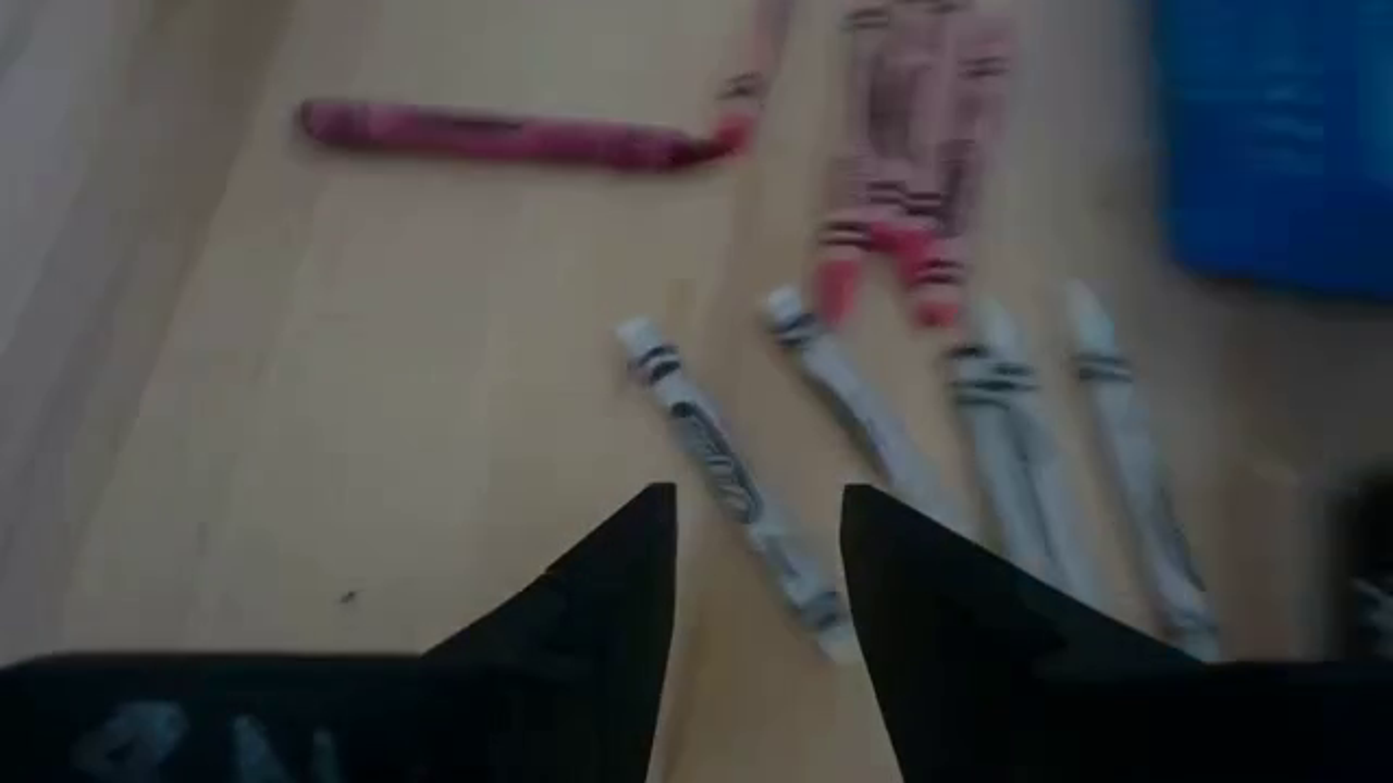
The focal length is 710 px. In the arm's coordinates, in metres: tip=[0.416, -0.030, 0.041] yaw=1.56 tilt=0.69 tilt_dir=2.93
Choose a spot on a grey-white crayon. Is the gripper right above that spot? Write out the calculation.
Grey-white crayon: pixel (756, 510)
Going straight down, the gripper lands at: (721, 549)
Gap right in the picture ≈ 0.007 m
Gap up in the picture ≈ 0.008 m
Picture right, in the arm's axes = (cos(yaw), sin(yaw)) = (cos(1.56), sin(1.56)) = (0.011, 1.000)
Picture up, in the arm's axes = (-sin(yaw), cos(yaw)) = (-1.000, 0.011)
Move = gap right × picture right + gap up × picture up = 0.007 × (0.011, 1.000) + 0.008 × (-1.000, 0.011) = (-0.008, 0.007) m
Goal = tip + move = (0.416, -0.030) + (-0.008, 0.007) = (0.408, -0.023) m
Distance to move = √((-0.008)² + 0.007²) = 0.011 m
Lined up (within 0.02 m)? 0.011 < 0.02, so yes
